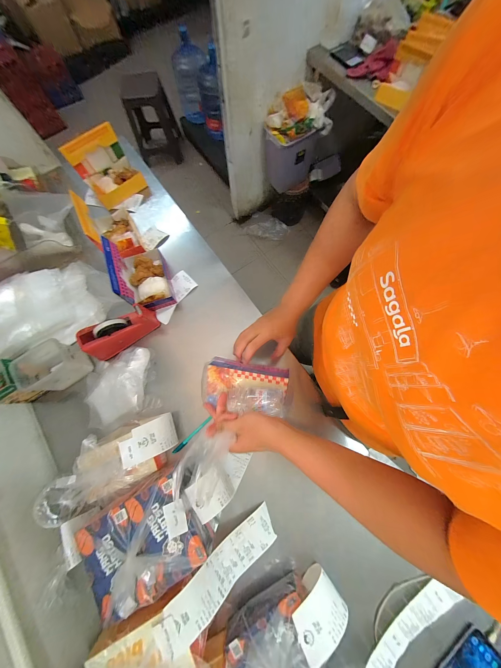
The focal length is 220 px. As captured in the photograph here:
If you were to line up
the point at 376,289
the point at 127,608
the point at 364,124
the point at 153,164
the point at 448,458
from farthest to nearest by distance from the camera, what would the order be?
the point at 153,164, the point at 364,124, the point at 127,608, the point at 376,289, the point at 448,458

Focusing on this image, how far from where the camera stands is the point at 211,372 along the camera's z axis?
0.48 m

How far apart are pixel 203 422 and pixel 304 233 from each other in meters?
1.58

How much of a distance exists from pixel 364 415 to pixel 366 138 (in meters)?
1.73

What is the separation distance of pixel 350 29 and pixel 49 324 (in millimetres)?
1686

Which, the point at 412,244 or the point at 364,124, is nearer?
the point at 412,244

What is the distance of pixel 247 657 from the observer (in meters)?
0.42

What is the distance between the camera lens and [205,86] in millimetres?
1486

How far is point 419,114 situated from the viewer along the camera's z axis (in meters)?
0.20

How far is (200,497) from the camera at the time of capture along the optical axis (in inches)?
18.87

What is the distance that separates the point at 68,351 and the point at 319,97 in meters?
1.57

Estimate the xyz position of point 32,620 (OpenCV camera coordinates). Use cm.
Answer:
(-38.4, 50.4, 39.1)

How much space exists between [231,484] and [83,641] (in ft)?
1.24

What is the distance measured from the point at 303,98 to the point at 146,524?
174.5cm

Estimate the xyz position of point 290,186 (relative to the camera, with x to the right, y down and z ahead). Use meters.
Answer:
(0.265, -0.973, 1.468)

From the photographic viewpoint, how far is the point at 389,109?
0.98 m

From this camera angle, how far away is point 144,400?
23.69 inches

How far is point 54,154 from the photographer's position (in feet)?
2.72

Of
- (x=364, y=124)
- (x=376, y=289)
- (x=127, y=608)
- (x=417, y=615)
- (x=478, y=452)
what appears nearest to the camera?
(x=478, y=452)

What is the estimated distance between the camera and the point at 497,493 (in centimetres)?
17.0

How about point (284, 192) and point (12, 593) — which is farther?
point (284, 192)

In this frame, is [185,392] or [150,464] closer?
[150,464]

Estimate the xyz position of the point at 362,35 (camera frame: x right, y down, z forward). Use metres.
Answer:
(0.481, -1.283, 0.956)
